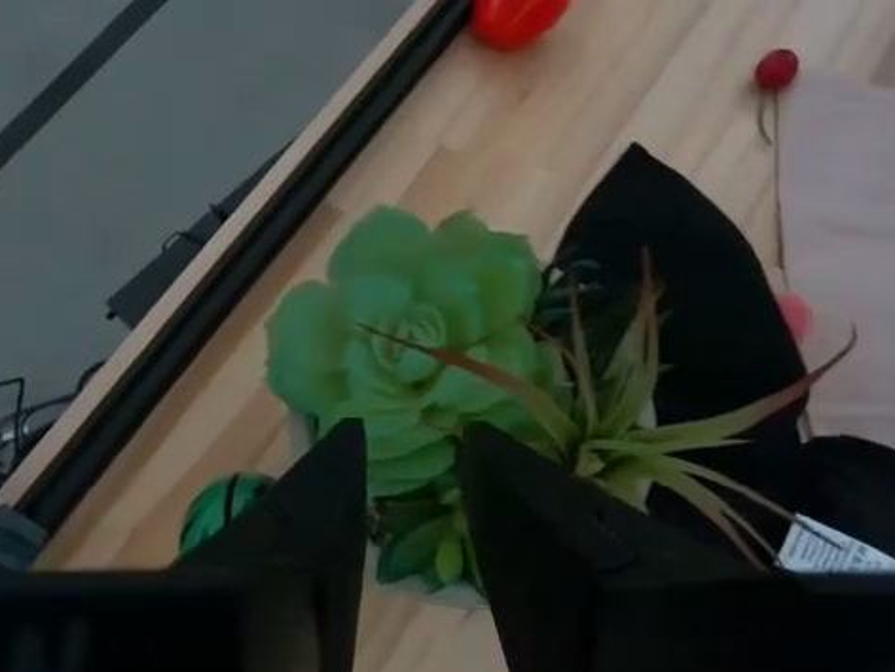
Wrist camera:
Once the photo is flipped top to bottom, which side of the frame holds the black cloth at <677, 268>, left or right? right
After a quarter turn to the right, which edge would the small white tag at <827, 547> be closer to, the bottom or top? bottom
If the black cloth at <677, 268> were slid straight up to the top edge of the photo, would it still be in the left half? no
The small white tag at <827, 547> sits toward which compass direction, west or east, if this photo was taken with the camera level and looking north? east
